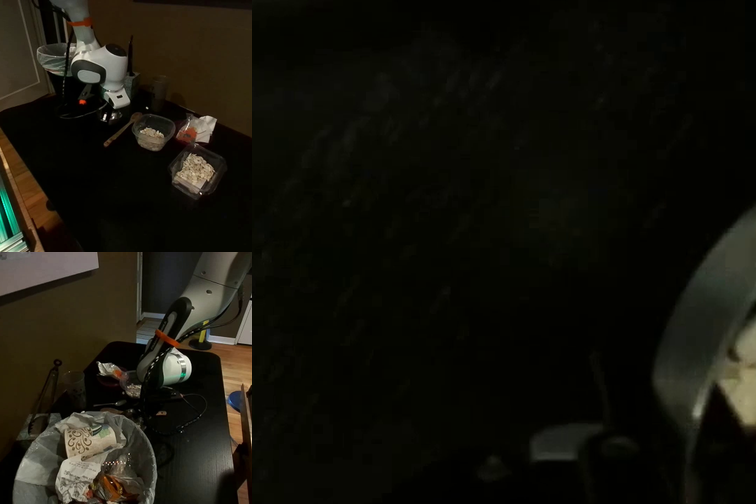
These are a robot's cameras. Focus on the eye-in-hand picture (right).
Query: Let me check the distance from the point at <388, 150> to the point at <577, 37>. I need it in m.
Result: Roughly 0.044 m.
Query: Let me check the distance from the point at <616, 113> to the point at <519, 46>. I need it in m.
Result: Roughly 0.024 m.
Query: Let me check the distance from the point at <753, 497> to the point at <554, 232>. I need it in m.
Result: Roughly 0.082 m.
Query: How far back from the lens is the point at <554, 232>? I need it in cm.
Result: It's 18.7 cm away.
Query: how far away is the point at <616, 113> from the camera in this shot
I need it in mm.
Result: 187 mm.
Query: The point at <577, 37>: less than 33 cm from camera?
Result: yes
